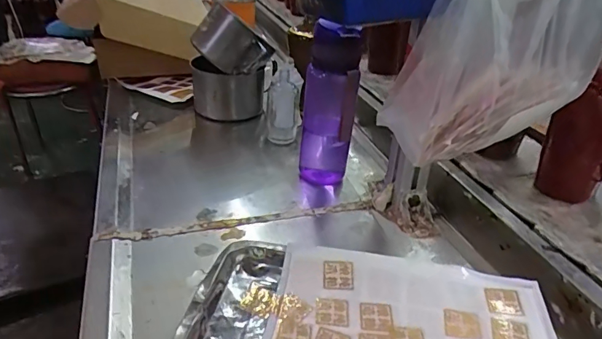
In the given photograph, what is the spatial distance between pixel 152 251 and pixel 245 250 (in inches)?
4.46

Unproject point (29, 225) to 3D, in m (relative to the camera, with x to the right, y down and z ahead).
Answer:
(-0.884, 0.181, 1.445)

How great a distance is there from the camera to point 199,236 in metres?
0.54

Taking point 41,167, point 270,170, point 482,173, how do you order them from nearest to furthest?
point 482,173, point 270,170, point 41,167

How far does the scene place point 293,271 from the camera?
19.15 inches

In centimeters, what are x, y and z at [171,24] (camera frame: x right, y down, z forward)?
(-22.7, -25.5, 77.9)

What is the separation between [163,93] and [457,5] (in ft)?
2.19

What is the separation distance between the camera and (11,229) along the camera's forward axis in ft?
4.64

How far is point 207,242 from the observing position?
20.94 inches

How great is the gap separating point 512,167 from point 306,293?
1.282 ft

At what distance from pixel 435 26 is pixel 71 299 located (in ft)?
3.67

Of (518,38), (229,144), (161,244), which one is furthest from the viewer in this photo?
(229,144)

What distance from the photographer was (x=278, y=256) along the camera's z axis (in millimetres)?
499

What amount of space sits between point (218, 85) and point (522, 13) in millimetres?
578

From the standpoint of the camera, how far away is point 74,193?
1.53m

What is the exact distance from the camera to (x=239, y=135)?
835mm

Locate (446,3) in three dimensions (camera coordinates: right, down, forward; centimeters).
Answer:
(12.5, -14.2, 38.0)

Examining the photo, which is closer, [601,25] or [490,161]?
[601,25]

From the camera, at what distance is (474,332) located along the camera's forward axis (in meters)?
0.43

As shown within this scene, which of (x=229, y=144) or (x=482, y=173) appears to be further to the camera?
(x=229, y=144)

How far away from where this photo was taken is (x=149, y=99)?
3.012ft

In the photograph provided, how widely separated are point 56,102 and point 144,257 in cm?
192.2

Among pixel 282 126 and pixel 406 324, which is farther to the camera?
pixel 282 126
